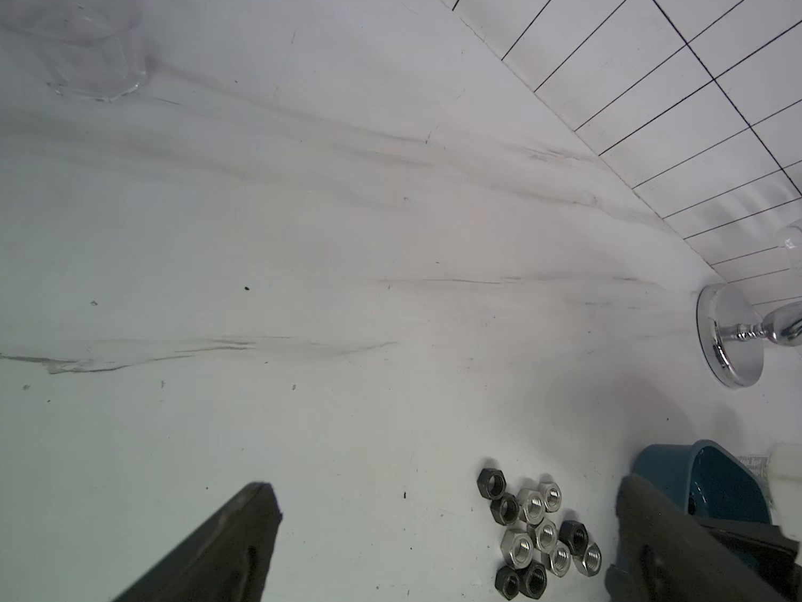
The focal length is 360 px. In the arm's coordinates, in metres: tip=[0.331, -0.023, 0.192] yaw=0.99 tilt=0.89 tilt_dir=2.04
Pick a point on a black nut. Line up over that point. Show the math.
Black nut: pixel (491, 481)
Going straight down, the gripper lands at: (295, 434)
Error right in the picture: about 0.161 m
Error up in the picture: about -0.043 m
Picture right, in the arm's axes = (cos(yaw), sin(yaw)) = (cos(0.99), sin(0.99)) = (0.549, 0.836)
Picture up, in the arm's axes = (-sin(yaw), cos(yaw)) = (-0.836, 0.549)
Move = error right * picture right + error up * picture up = 0.161 * (0.549, 0.836) + (-0.043) * (-0.836, 0.549) = (0.124, 0.111) m
Target = tip + move = (0.331, -0.023) + (0.124, 0.111) = (0.455, 0.088) m
Length of the move = sqrt(0.124^2 + 0.111^2) = 0.166 m
Lined up already (within 0.02 m)? 0.166 >= 0.02, so no
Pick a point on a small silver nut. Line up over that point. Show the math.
Small silver nut: pixel (516, 546)
Going straight down, the gripper lands at: (295, 434)
Error right in the picture: about 0.186 m
Error up in the picture: about -0.092 m
Picture right, in the arm's axes = (cos(yaw), sin(yaw)) = (cos(0.99), sin(0.99)) = (0.549, 0.836)
Picture up, in the arm's axes = (-sin(yaw), cos(yaw)) = (-0.836, 0.549)
Move = error right * picture right + error up * picture up = 0.186 * (0.549, 0.836) + (-0.092) * (-0.836, 0.549) = (0.179, 0.105) m
Target = tip + move = (0.331, -0.023) + (0.179, 0.105) = (0.510, 0.082) m
Length of the move = sqrt(0.179^2 + 0.105^2) = 0.208 m
Lined up already (within 0.02 m)? 0.208 >= 0.02, so no
